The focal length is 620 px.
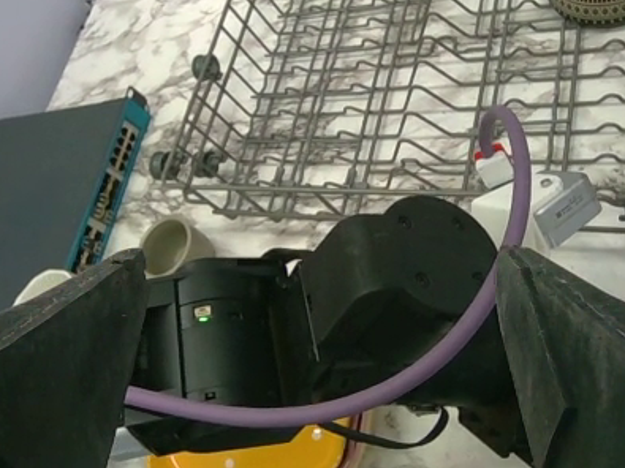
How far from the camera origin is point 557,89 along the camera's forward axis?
537mm

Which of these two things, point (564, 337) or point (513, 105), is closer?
point (564, 337)

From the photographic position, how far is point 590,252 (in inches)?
18.71

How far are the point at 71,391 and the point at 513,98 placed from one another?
1.672ft

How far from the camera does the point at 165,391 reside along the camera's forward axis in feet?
0.87

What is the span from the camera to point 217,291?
28.5 cm

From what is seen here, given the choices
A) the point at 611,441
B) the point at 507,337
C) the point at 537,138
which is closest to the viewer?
the point at 611,441

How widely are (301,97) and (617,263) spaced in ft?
1.23

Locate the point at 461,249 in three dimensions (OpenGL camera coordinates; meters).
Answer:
(0.062, -0.006, -0.258)

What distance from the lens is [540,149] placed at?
0.53m

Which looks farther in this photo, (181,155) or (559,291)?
(181,155)

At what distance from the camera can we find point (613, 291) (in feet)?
1.50

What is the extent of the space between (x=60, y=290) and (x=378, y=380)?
0.609ft

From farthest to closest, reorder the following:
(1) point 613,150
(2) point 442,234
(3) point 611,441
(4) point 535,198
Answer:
(1) point 613,150 → (4) point 535,198 → (2) point 442,234 → (3) point 611,441

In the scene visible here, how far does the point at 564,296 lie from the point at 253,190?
521 millimetres

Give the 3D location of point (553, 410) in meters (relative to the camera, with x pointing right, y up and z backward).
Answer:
(0.044, -0.032, -0.115)

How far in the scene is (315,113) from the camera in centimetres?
66.5

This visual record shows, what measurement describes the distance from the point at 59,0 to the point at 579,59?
2.790ft

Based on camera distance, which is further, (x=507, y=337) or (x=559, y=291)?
(x=507, y=337)

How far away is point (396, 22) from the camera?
0.67m

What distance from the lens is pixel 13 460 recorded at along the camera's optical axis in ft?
0.31

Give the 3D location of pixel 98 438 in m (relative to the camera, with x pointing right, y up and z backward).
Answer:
(-0.041, -0.039, -0.125)

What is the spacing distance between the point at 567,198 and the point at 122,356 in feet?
0.84
